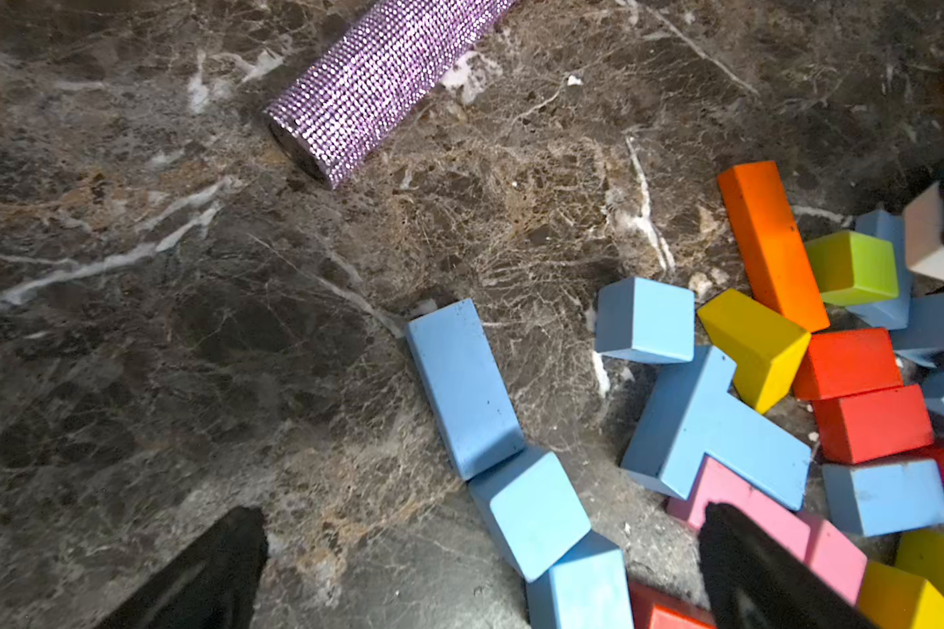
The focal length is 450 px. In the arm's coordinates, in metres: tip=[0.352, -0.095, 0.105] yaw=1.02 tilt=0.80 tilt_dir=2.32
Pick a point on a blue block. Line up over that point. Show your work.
Blue block: pixel (479, 429)
Where the gripper would land: (415, 472)
Gap right in the picture ≈ 0.021 m
Gap up in the picture ≈ 0.015 m
Picture right, in the arm's axes = (cos(yaw), sin(yaw)) = (cos(1.02), sin(1.02)) = (0.523, 0.852)
Picture up, in the arm's axes = (-sin(yaw), cos(yaw)) = (-0.852, 0.523)
Move = gap right × picture right + gap up × picture up = 0.021 × (0.523, 0.852) + 0.015 × (-0.852, 0.523) = (-0.002, 0.026) m
Goal = tip + move = (0.352, -0.095) + (-0.002, 0.026) = (0.350, -0.069) m
Length of the move = √((-0.002)² + 0.026²) = 0.026 m
Lined up before moving (within 0.02 m)? 0.026 ≥ 0.02, so no
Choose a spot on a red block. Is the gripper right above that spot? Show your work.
Red block: pixel (871, 424)
Where the gripper would land: (415, 472)
Gap right in the picture ≈ 0.225 m
Gap up in the picture ≈ 0.016 m
Picture right, in the arm's axes = (cos(yaw), sin(yaw)) = (cos(1.02), sin(1.02)) = (0.523, 0.852)
Picture up, in the arm's axes = (-sin(yaw), cos(yaw)) = (-0.852, 0.523)
Move = gap right × picture right + gap up × picture up = 0.225 × (0.523, 0.852) + 0.016 × (-0.852, 0.523) = (0.104, 0.200) m
Goal = tip + move = (0.352, -0.095) + (0.104, 0.200) = (0.456, 0.105) m
Length of the move = √(0.104² + 0.200²) = 0.225 m
Lined up (within 0.02 m)? 0.225 ≥ 0.02, so no
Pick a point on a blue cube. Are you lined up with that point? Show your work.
Blue cube: pixel (644, 309)
Where the gripper would land: (415, 472)
Gap right in the picture ≈ 0.089 m
Gap up in the picture ≈ 0.059 m
Picture right, in the arm's axes = (cos(yaw), sin(yaw)) = (cos(1.02), sin(1.02)) = (0.523, 0.852)
Picture up, in the arm's axes = (-sin(yaw), cos(yaw)) = (-0.852, 0.523)
Move = gap right × picture right + gap up × picture up = 0.089 × (0.523, 0.852) + 0.059 × (-0.852, 0.523) = (-0.004, 0.107) m
Goal = tip + move = (0.352, -0.095) + (-0.004, 0.107) = (0.348, 0.012) m
Length of the move = √((-0.004)² + 0.107²) = 0.107 m
Lined up (within 0.02 m)? 0.107 ≥ 0.02, so no
